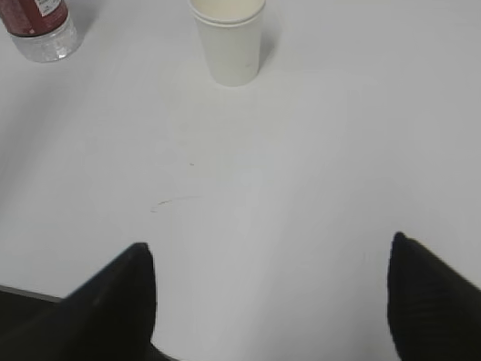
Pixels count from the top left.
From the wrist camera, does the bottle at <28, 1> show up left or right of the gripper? left
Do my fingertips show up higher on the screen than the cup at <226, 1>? no
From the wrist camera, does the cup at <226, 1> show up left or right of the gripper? left
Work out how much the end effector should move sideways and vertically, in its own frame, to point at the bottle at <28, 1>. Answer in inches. 8.8 inches to the left / 1.8 inches up
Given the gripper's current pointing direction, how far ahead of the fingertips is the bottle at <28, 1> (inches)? around 14.4 inches
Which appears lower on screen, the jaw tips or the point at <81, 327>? the point at <81, 327>
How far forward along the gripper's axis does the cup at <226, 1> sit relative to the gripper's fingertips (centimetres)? around 37.1 centimetres
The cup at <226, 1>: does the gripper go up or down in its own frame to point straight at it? up
